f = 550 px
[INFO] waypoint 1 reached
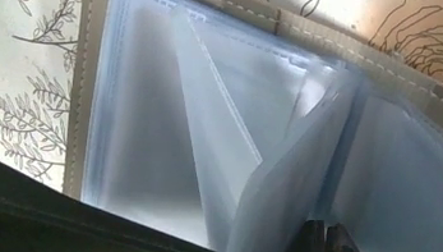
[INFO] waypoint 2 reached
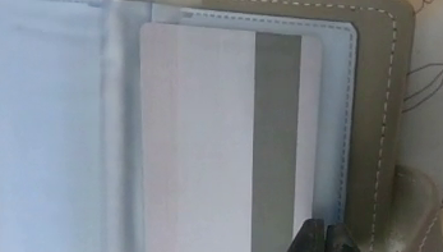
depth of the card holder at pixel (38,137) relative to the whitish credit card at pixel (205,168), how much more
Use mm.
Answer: approx. 29 millimeters
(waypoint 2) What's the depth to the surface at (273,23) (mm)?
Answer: approx. 146 millimeters
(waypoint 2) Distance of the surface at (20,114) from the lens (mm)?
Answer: approx. 194 millimeters
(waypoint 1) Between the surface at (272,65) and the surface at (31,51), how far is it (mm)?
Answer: approx. 105 millimeters
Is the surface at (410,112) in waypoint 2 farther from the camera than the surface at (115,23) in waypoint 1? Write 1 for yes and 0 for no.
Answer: 0
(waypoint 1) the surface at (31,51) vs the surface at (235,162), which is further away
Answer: the surface at (31,51)
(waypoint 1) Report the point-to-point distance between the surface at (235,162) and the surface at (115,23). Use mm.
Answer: approx. 58 millimeters
